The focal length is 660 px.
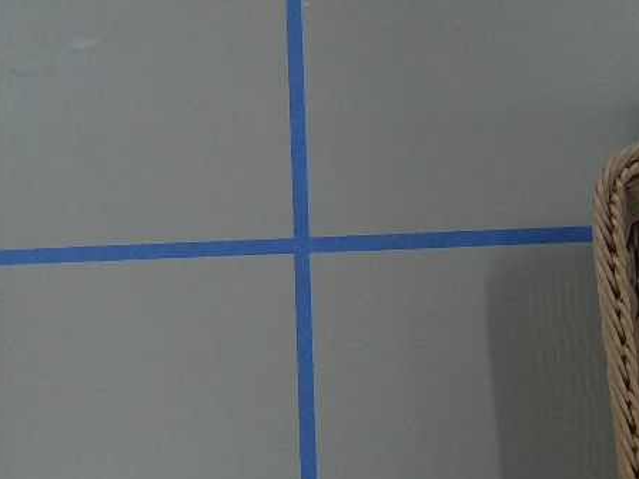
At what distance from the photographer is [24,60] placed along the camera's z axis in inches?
17.45

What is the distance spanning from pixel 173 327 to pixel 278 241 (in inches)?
3.39

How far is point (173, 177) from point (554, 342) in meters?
0.259

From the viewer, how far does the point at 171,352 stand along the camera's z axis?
0.415m

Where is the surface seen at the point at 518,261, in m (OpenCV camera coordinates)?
(0.122, 0.014, 0.408)

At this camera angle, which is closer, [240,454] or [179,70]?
[240,454]

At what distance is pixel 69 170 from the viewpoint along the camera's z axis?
0.433 metres

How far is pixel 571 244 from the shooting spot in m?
0.408

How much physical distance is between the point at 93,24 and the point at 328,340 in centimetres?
25.9

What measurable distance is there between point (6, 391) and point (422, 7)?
36.2 cm

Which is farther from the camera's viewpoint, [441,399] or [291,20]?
[291,20]

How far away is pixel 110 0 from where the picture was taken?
1.460 ft

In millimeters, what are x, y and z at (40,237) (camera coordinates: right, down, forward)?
(-181, -1, 428)

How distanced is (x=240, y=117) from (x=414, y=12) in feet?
0.427

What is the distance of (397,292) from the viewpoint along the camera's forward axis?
1.348ft

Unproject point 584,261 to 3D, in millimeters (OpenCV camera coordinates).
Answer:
(162, 14, 406)

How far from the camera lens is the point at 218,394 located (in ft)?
1.345

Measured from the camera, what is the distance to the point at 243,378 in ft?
1.346

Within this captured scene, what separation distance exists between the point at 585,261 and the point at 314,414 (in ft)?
0.625

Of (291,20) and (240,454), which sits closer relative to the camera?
(240,454)

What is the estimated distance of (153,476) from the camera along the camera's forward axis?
40.6 cm
